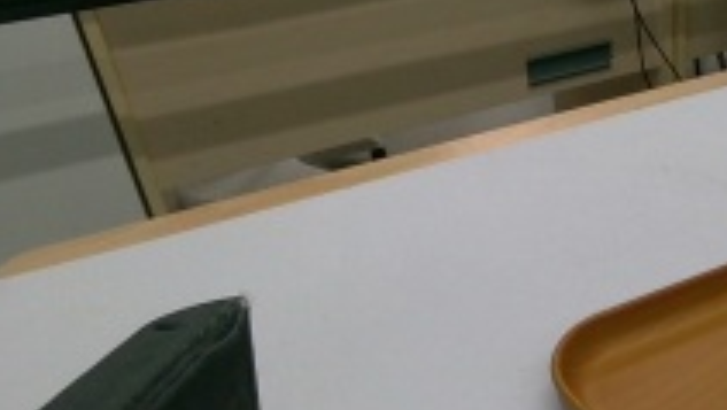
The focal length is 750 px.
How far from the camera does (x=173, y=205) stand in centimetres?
143.5

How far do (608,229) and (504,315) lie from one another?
0.083m

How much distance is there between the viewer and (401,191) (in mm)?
425

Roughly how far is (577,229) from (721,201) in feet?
0.239

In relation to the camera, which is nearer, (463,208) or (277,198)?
(463,208)

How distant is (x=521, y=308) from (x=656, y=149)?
180mm

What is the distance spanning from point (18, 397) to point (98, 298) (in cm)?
7.5

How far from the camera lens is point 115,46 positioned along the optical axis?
133.2 cm

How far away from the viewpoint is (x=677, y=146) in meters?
0.412

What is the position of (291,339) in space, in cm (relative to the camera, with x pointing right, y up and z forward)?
(-2.7, -5.3, 29.8)

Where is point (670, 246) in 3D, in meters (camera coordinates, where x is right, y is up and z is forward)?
(0.132, -0.017, 0.305)

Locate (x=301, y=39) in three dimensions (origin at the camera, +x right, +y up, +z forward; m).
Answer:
(-0.101, 0.288, 1.401)

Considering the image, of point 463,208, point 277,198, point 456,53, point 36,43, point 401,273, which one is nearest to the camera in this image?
point 401,273

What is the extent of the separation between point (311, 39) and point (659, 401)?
49.40 inches

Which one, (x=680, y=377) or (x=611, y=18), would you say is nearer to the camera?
(x=680, y=377)

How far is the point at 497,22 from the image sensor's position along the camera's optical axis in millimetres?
1482

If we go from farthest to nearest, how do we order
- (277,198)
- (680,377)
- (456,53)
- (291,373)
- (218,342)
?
(456,53)
(277,198)
(291,373)
(680,377)
(218,342)

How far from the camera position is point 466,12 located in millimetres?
1460

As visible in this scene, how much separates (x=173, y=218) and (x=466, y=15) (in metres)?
1.081

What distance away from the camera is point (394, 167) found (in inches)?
20.41

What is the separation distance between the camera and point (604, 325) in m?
0.241

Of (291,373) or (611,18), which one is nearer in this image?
(291,373)

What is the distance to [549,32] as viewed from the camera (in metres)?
1.517
